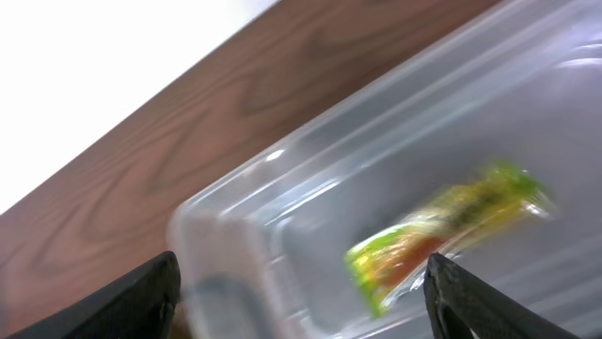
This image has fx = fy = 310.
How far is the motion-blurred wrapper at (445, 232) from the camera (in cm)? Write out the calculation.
True size ≈ 14.4 cm
Edge pixels: (358, 284), (534, 180)
Size in pixels = √((534 - 358)² + (284 - 180)²) = 204 px
Depth = focal length × true size / size in pixels = 310 × 14.4 / 204 = 21.9 cm
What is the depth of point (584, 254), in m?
0.190
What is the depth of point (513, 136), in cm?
22.0
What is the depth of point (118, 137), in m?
0.375
